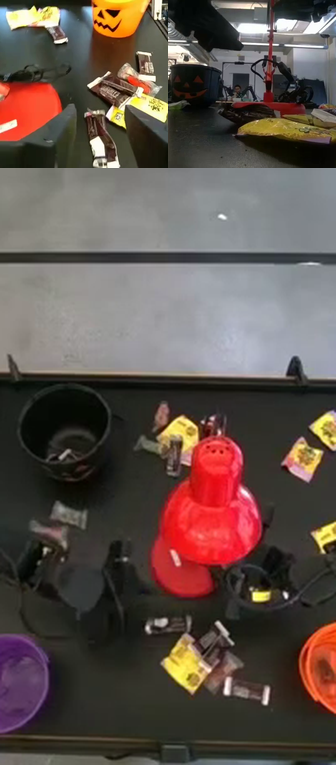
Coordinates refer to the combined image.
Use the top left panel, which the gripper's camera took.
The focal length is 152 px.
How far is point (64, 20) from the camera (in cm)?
40.7
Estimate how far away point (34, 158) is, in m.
0.040
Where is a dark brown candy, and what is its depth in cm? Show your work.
Pixel: (100, 137)
Endpoints: (89, 141), (111, 137)
Size in pixels = sqrt((111 - 89)^2 + (141 - 137)^2) = 22 px
Actual size: about 3.1 cm
Depth = focal length * actual size / size in pixels = 152 * 3.1 / 22 = 21.4 cm
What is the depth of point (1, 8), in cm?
44.0
